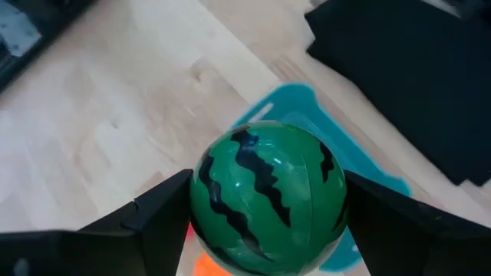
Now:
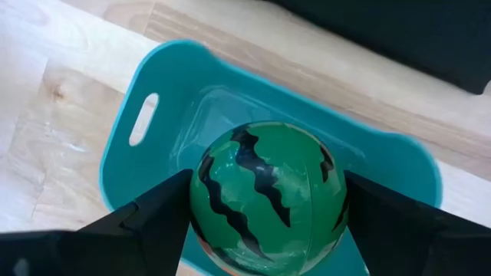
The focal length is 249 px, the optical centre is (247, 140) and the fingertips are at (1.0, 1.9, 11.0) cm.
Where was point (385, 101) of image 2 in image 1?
[398, 166]
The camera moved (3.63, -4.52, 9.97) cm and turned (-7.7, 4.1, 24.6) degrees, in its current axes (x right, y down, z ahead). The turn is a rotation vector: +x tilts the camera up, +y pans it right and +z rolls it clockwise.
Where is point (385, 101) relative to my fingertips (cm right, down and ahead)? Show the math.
Match in image 1: (398, 166)
Lens distortion: small
Without the rotation = (398, 166) rotated by (7.7, -4.1, -24.6) degrees = (367, 73)
Parallax in y = 73 - 101 = -28 px
Pixels from centre = 73 - 140 = -67 px
Depth = (focal length * move down - pixels from centre * move ahead) / parallax = (249 * (-4.52) - (-67) * 9.97) / (-28) = (-1125.48 - (-667.99)) / (-28) = -457.49 / (-28) = 16.3 cm
Right of the camera = (x - centre x) * depth / focal length = (385 - 247) * 16.3 / 249 = 9.0 cm
Down from the camera = (y - centre y) * depth / focal length = (101 - 140) * 16.3 / 249 = -2.6 cm
Offset = (right, down, depth) - fingertips = (9.0, -2.6, 16.3) - (1.0, 1.9, 11.0) = (8.0, -4.5, 5.3) cm
Between the fingers? no
